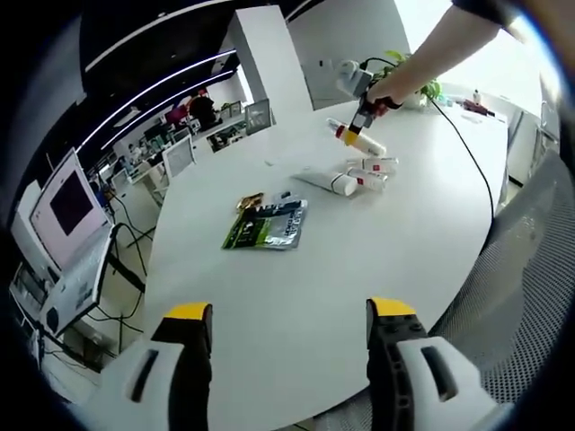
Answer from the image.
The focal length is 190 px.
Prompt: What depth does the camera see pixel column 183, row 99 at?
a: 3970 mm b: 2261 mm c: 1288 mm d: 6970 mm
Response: a

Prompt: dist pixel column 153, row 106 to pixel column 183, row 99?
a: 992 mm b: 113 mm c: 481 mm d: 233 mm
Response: a

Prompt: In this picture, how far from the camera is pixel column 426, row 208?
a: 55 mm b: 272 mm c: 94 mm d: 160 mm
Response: b

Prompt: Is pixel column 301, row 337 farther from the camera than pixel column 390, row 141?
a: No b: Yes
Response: a

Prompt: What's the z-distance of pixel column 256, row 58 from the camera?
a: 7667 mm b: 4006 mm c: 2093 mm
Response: c

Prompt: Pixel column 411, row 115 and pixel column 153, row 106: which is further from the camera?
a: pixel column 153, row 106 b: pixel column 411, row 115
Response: a

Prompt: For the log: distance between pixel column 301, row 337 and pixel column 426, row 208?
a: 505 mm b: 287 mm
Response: b

